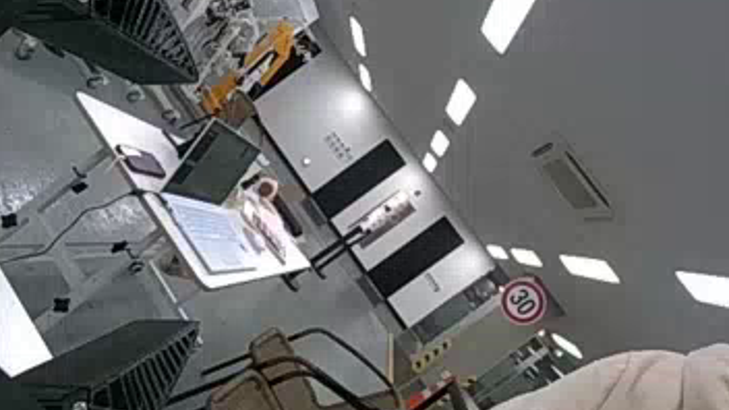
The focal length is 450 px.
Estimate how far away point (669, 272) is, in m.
3.617
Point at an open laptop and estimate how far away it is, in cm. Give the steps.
Position in the image: (214, 160)
Edges: (208, 266), (211, 123)
Size in pixels = √((211 - 208)² + (266 - 123)²) = 143 px
Actual size ≈ 35.8 cm
Depth = focal length · actual size / size in pixels = 450 · 35.8 / 143 = 112.7 cm
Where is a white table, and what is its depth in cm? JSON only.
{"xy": [259, 272], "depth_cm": 141.9}
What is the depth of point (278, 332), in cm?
197.3
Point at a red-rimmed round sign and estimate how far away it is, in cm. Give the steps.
Position in the image: (522, 301)
Edges: (526, 278), (526, 324)
Size in pixels = 324 - 278 = 46 px
Actual size ≈ 46.1 cm
Depth = focal length · actual size / size in pixels = 450 · 46.1 / 46 = 451.0 cm
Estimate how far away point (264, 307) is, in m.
3.517
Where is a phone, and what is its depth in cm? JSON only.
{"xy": [141, 160], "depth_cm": 114.5}
